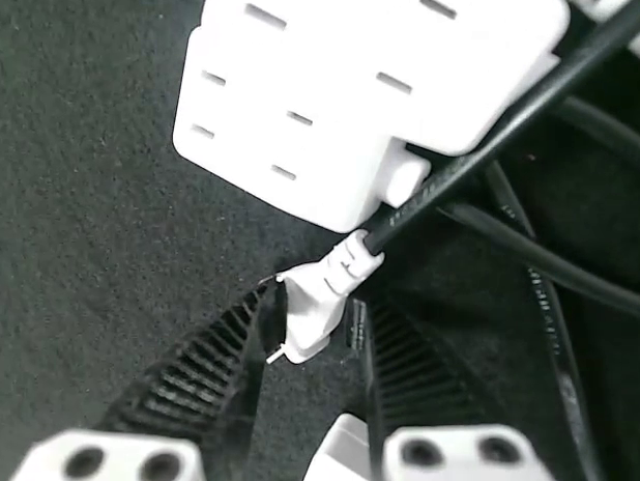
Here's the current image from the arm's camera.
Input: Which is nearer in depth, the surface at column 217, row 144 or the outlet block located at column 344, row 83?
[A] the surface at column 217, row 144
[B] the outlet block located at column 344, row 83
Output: [B] the outlet block located at column 344, row 83
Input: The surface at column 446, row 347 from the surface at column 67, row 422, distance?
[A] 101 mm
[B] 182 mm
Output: [B] 182 mm
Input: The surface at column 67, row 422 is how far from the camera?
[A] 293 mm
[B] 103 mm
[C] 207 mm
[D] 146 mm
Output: [C] 207 mm
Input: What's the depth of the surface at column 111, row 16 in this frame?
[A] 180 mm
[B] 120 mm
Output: [B] 120 mm
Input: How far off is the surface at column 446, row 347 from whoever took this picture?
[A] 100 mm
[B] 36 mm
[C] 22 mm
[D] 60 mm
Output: [A] 100 mm
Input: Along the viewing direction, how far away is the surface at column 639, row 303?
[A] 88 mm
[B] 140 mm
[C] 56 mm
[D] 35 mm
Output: [A] 88 mm
